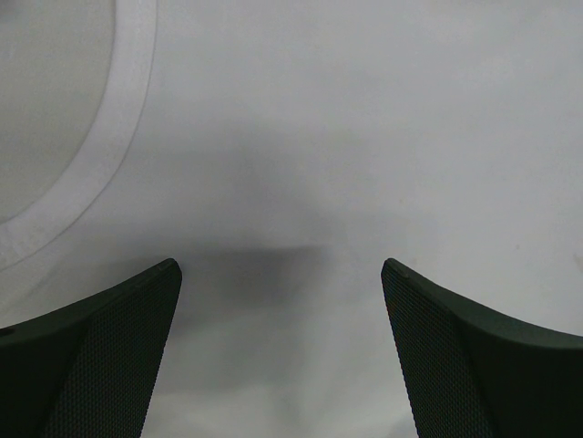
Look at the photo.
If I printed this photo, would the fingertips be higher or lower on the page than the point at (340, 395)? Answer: higher
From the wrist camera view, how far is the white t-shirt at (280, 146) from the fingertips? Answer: around 2.1in
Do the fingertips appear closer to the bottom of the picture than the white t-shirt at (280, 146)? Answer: yes
